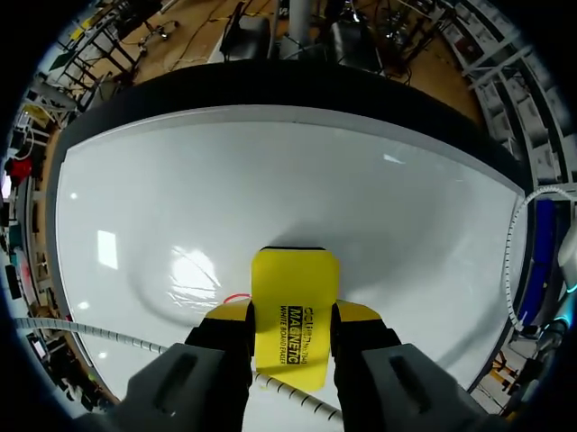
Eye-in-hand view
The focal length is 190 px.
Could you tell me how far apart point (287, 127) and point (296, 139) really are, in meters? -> 0.012 meters
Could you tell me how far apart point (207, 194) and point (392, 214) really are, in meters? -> 0.145 meters
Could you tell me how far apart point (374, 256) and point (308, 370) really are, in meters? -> 0.096 meters
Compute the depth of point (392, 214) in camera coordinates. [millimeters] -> 137 millimeters
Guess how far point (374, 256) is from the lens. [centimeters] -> 13.7 centimeters
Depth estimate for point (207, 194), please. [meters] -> 0.133 meters
